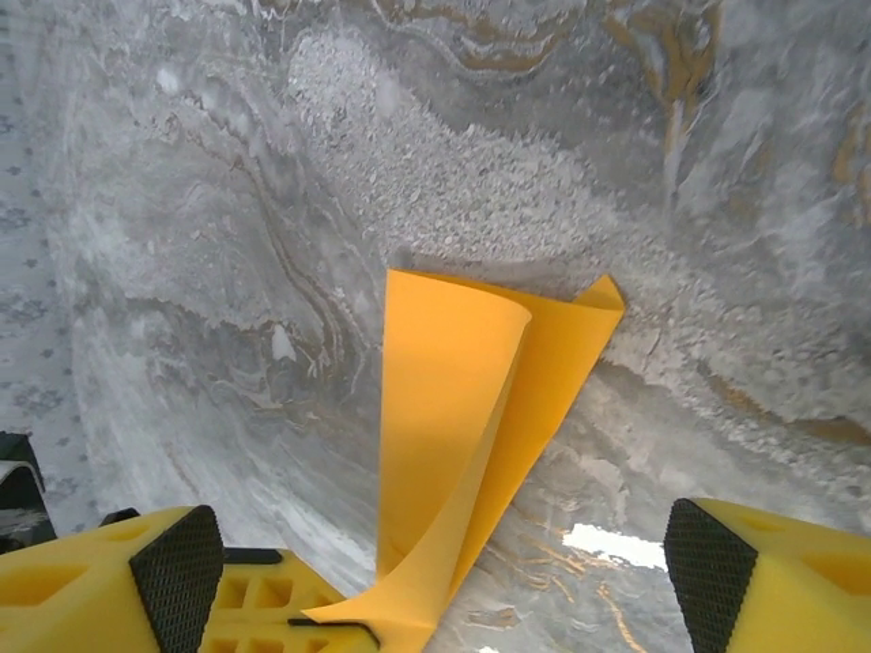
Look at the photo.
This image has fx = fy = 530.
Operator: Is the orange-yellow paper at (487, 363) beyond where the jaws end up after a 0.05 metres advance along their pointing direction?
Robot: Yes
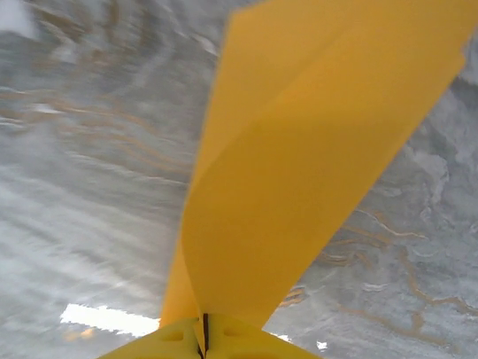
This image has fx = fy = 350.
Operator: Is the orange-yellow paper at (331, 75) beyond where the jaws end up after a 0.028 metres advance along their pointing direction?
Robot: Yes
